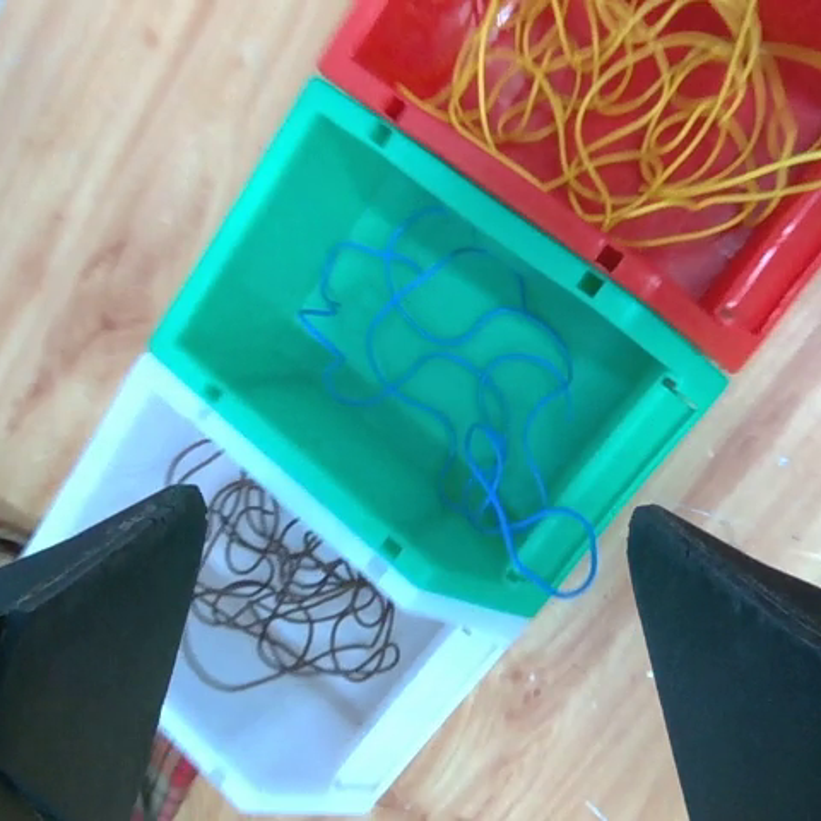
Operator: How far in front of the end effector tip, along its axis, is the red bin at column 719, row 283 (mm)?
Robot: 127 mm
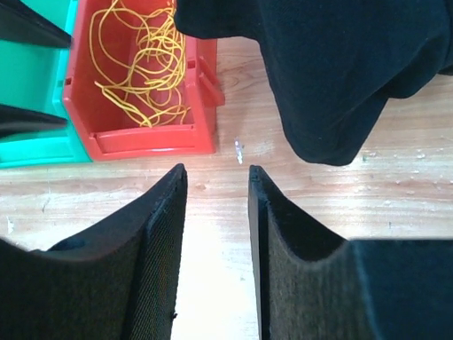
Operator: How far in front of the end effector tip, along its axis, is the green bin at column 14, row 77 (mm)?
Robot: 222 mm
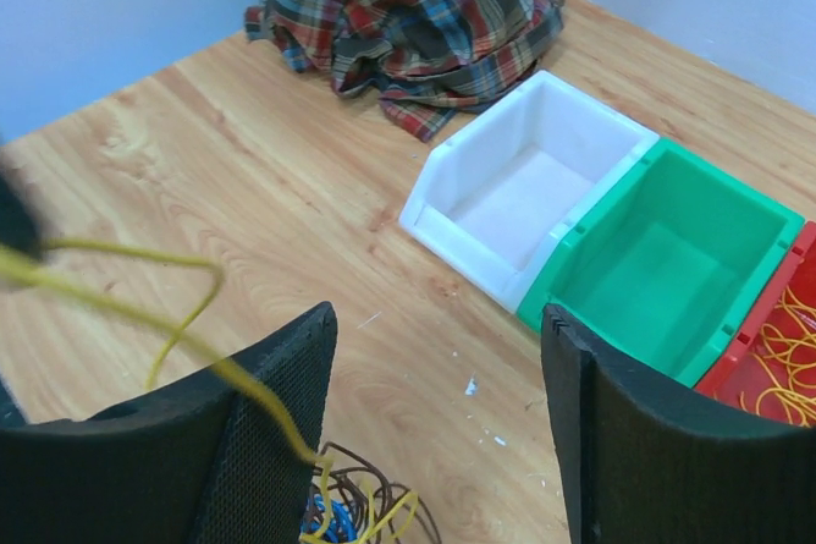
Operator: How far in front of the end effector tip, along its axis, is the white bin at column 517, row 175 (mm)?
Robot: 290 mm
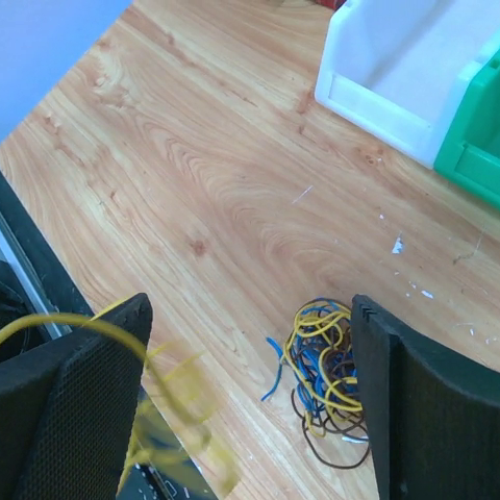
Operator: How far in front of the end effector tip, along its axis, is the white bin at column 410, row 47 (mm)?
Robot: 306 mm
